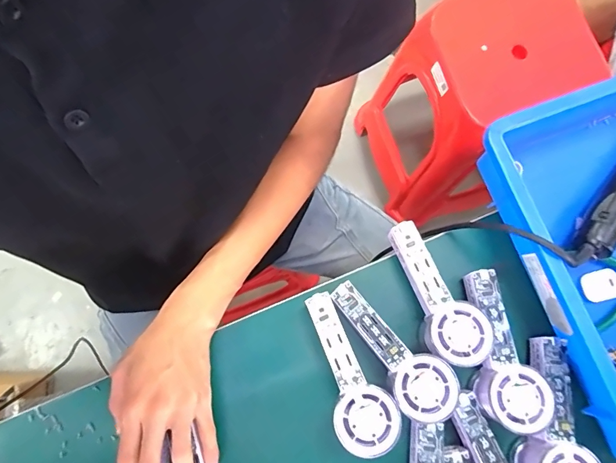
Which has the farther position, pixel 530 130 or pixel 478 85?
pixel 478 85

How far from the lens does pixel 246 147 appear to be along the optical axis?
0.985 ft

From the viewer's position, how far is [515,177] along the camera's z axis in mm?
383

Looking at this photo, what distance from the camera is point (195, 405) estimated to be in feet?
1.21

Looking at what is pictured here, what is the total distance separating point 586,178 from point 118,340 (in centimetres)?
64.2

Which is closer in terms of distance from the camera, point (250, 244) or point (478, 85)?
point (250, 244)

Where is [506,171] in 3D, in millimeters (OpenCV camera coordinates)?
(192, -58, 385)

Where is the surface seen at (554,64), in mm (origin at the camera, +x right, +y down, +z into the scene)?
(472, -318, 762)

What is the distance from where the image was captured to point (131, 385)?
0.36 meters

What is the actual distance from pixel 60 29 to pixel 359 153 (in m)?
1.12

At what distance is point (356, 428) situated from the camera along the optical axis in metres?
0.35

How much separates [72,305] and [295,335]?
1034 mm

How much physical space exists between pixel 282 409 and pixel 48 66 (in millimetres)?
370

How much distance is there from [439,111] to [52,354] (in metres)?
1.22

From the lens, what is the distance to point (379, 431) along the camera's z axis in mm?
349

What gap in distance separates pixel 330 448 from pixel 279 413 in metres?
0.06

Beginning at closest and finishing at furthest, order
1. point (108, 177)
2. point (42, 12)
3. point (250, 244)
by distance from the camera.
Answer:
point (42, 12) → point (108, 177) → point (250, 244)

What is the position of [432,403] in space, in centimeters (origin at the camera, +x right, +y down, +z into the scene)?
(11.1, 15.3, 35.4)

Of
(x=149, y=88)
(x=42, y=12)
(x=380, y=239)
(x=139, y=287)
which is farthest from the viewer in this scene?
(x=380, y=239)

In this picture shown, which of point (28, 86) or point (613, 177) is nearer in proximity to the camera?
point (28, 86)

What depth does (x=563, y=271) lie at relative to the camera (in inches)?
14.52

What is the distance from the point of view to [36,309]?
115.0cm

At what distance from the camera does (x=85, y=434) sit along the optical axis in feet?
1.31
